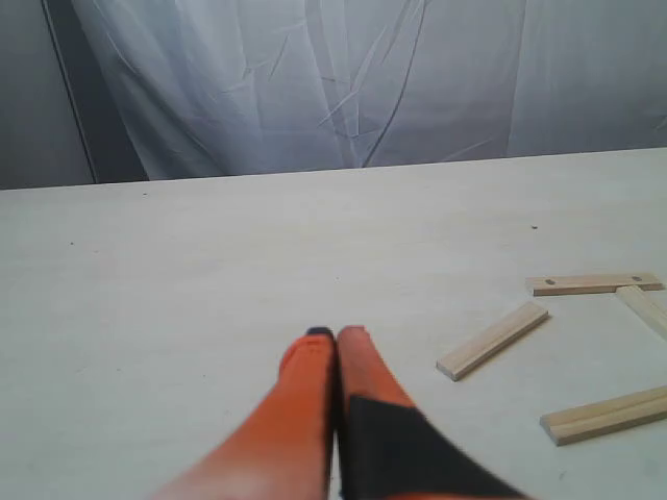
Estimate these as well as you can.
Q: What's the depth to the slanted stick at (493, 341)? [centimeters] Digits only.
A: 38.7
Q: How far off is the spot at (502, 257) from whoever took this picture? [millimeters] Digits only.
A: 492
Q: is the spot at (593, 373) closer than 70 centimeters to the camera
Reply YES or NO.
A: YES.
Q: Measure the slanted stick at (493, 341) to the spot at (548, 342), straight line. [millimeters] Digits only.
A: 43
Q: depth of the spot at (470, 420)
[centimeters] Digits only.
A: 32.9
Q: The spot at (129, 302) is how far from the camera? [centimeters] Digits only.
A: 45.0
